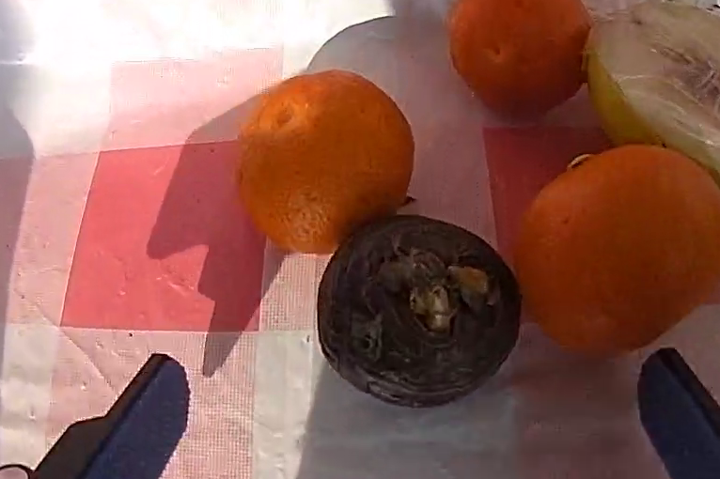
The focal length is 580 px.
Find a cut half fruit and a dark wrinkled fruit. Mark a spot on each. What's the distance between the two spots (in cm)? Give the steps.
Cut half fruit: pixel (672, 76), depth ~ 12.8 cm
Dark wrinkled fruit: pixel (416, 318), depth ~ 10.6 cm
Difference in the image plane ~ 8.0 cm
Depth difference = 12.8 - 10.6 = 2.2 cm
Total distance = sqrt(difference in the image plane**2 + depth difference**2) = sqrt(8.0**2 + 2.2**2) = 8.3 cm
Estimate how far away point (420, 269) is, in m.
0.108
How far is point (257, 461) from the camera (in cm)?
11.5
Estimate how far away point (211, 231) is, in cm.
14.4
